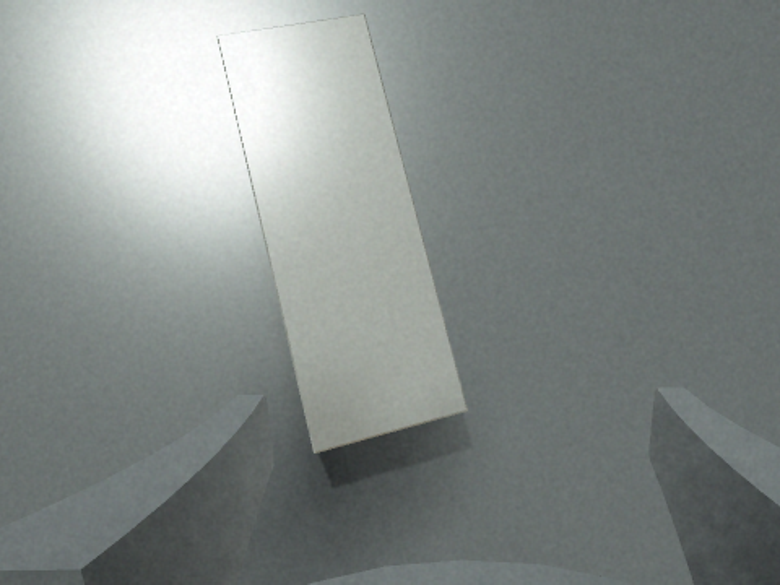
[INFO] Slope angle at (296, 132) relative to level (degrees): 0
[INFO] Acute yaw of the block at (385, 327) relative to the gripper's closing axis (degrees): 76
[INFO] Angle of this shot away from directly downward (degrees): 10
